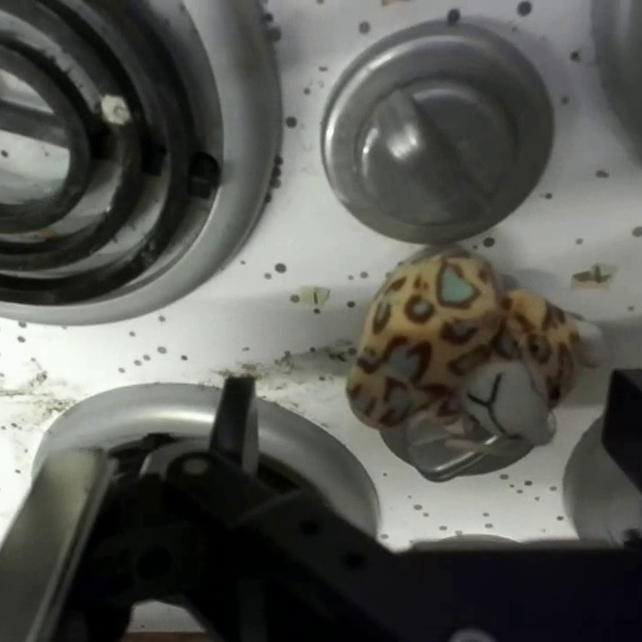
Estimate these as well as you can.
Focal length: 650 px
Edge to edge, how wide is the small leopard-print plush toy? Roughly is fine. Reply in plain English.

I'd put it at 2 inches.

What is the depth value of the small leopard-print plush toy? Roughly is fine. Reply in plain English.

Roughly 6 inches.

